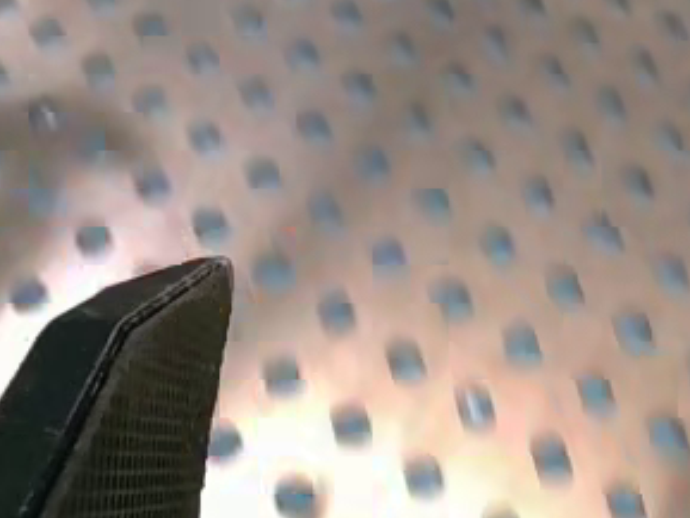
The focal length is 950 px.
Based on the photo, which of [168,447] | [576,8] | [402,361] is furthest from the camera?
[576,8]

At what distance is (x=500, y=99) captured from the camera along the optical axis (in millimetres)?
201

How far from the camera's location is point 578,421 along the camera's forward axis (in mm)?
164

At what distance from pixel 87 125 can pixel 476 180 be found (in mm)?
80

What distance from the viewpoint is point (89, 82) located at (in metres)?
0.201

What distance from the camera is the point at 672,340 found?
17.2cm

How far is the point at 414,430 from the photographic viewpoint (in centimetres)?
16.3

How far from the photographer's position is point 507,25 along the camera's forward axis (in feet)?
0.694

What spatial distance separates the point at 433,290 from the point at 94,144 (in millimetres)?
75

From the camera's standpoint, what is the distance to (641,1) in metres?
0.217

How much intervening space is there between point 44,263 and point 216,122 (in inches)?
1.74

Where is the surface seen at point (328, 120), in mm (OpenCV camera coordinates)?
(-3, -29, 197)

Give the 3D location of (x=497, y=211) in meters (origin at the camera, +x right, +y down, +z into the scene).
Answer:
(0.031, -0.010, 0.186)

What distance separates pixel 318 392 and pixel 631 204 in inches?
2.92

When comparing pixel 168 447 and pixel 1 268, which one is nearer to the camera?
pixel 168 447

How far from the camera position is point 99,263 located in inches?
7.05

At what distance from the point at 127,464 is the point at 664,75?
167 mm

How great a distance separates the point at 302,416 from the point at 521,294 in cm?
4.7

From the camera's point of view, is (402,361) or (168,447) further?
(402,361)

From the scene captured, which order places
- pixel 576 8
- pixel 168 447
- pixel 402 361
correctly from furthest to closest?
1. pixel 576 8
2. pixel 402 361
3. pixel 168 447

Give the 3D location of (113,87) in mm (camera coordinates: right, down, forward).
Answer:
(-48, -36, 200)

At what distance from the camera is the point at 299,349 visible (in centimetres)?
17.0
